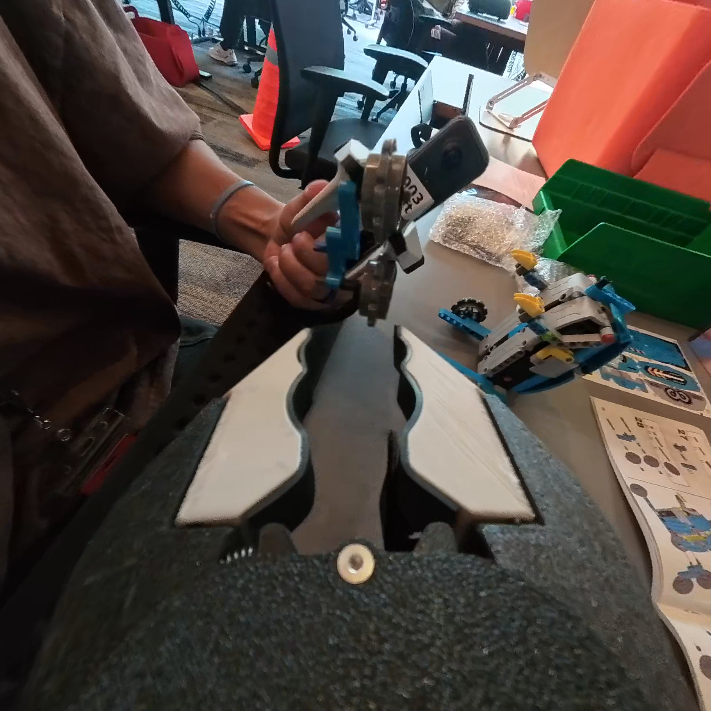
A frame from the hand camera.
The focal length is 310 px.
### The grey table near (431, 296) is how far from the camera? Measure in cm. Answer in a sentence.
In camera coordinates, the grey table near (431, 296) has a depth of 39.6cm.

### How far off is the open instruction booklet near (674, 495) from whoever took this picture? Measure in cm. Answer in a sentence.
The open instruction booklet near (674, 495) lies at roughly 27.4cm from the camera.

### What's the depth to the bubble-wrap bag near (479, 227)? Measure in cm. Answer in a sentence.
The camera sees the bubble-wrap bag near (479, 227) at a depth of 46.5cm.

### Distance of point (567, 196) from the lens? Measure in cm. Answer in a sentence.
From where the picture was taken, point (567, 196) is about 54.0cm away.

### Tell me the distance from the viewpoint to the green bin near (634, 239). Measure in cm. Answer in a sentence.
Along the camera's viewing axis, the green bin near (634, 239) is 38.1cm out.

